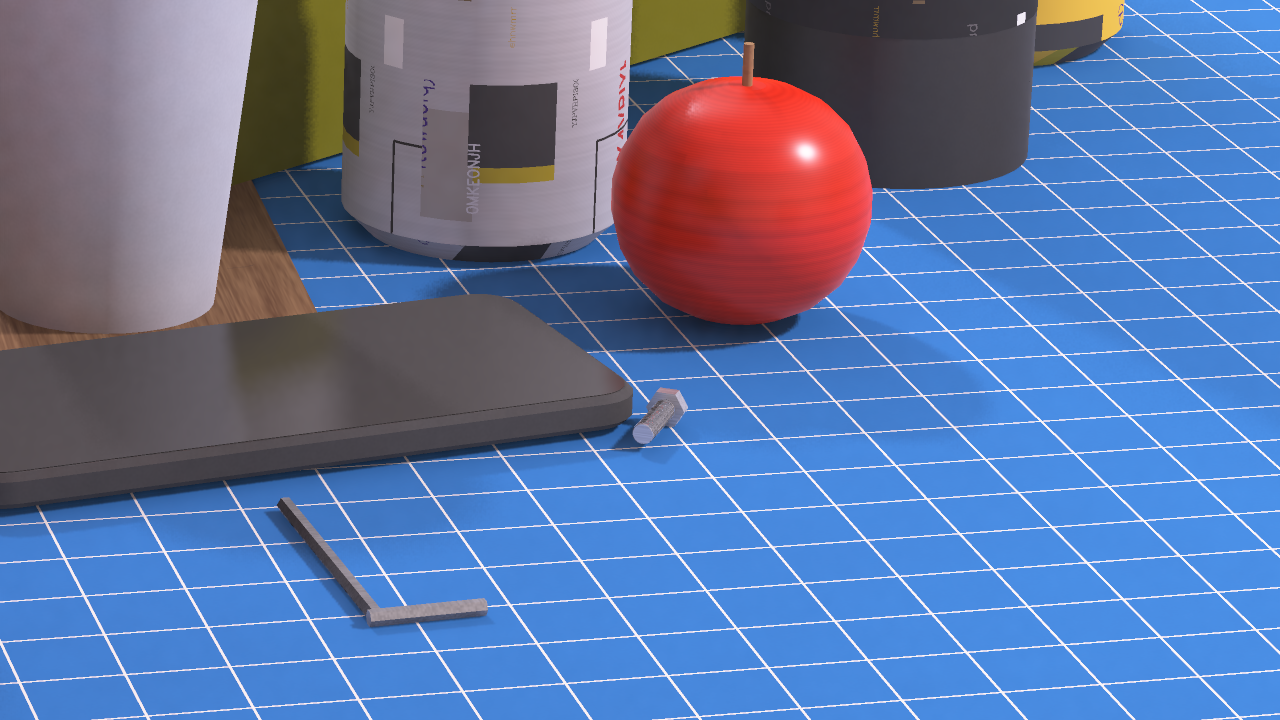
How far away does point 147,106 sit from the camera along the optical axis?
1249mm

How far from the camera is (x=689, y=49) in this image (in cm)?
152.1

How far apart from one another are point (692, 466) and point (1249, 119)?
1.057 feet

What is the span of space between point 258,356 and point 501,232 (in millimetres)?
110

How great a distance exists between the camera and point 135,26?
48.78 inches

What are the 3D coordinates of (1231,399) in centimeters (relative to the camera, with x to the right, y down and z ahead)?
(13.7, 0.9, 126.5)

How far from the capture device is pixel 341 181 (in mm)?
1394

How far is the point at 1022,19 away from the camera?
141.1cm

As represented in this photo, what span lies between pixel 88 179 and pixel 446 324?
89 mm

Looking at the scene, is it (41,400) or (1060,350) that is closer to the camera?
(41,400)

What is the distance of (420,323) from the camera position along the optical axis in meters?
1.263

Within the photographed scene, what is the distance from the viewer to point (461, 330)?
1.259 meters

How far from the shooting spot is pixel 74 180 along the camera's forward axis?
49.41 inches

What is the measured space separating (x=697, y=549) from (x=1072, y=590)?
0.263ft

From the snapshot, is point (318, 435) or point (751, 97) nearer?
point (318, 435)

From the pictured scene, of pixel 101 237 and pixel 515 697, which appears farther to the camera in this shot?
pixel 101 237

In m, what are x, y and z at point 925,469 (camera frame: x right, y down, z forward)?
(0.063, 0.024, 1.213)

